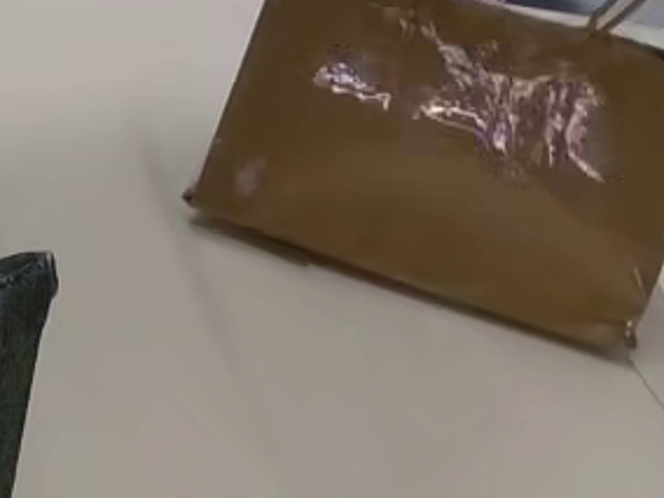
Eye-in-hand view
**Question:** how far away is the bag at pixel (475,150) from the camera in this shot
Tell me briefly.
**Answer:** Somewhere near 392 mm.

**Question:** In the actual world, the bag at pixel (475,150) is how far from the point at (185,218)? Tell me briefly.
**Answer:** Just about 129 mm.

**Question:** So how far away from us is the point at (466,206) in this picture? Tell me briefly.
**Answer:** 393 mm.

**Question:** The point at (398,251) is how far from the camera? Answer in a sentence.
**Answer:** I'd estimate 398 mm.

**Question:** Along the viewing direction, how far away is the point at (127,267)? Tell me briefly.
**Answer:** About 366 mm from the camera.

**Question:** depth from camera for the point at (300,167)
Answer in a sentence.
**Answer:** I'd say 392 mm.

**Question:** Compare the depth of the point at (270,356) and the point at (185,218); which is closer to the camera? Tell me briefly.
**Answer:** The point at (270,356), I think.

**Question:** What's the depth to the point at (241,400)? Answer in a sentence.
**Answer:** The camera is 323 mm from the point at (241,400).

